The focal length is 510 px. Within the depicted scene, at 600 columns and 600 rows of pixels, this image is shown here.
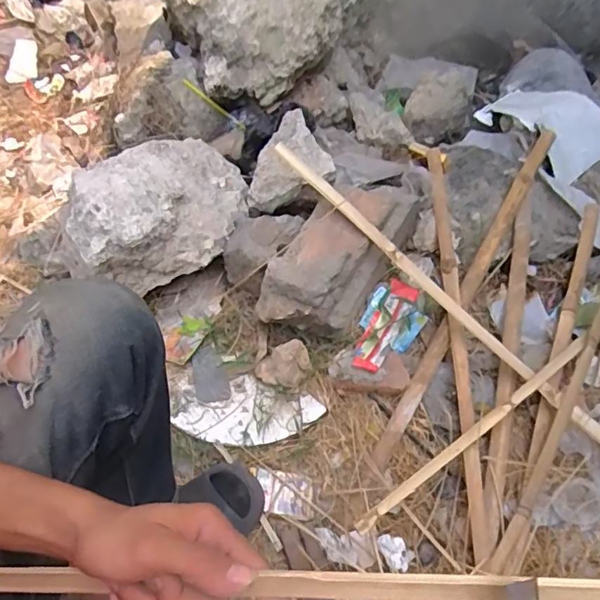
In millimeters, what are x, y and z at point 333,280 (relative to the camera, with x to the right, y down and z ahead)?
(51, -25, 854)

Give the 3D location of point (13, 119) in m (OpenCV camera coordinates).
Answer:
(-0.661, -0.404, 1.202)

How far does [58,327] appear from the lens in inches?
14.96

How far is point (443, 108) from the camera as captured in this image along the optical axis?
1185 millimetres

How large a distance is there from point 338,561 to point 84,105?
1.159 m

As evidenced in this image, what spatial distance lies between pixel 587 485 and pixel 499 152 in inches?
28.69

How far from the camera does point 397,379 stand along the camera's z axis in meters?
0.889

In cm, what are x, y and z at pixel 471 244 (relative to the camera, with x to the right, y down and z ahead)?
(32.9, -9.9, 104.9)

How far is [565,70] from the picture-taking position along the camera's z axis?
128.5 cm

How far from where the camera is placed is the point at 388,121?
1.167 meters

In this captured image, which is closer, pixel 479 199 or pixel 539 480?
pixel 539 480

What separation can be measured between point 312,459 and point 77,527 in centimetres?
56.9

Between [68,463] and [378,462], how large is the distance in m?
0.554

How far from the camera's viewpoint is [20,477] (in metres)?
0.328

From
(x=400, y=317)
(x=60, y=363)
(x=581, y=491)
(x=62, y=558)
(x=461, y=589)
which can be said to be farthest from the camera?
(x=400, y=317)

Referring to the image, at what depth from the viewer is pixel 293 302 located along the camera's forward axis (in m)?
0.858

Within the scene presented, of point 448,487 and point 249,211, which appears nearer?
point 448,487

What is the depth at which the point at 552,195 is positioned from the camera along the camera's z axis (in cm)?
110.8

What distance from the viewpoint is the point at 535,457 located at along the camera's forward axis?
79.8 cm

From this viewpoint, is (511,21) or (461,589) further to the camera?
(511,21)

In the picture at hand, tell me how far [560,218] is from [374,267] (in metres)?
0.425

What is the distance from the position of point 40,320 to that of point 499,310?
80.7 centimetres

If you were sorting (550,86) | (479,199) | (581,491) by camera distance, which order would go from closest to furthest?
(581,491), (479,199), (550,86)
